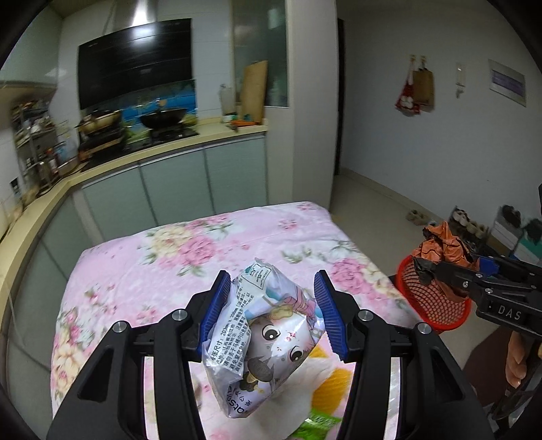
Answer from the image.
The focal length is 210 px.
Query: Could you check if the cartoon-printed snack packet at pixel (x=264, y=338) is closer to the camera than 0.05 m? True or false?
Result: false
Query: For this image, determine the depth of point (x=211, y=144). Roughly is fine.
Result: I'd say 1.05 m.
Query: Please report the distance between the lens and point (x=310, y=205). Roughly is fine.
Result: I'd say 0.55 m.
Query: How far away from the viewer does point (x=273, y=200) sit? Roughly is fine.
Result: 1.38 m.
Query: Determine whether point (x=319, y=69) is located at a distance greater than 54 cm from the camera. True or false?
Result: true
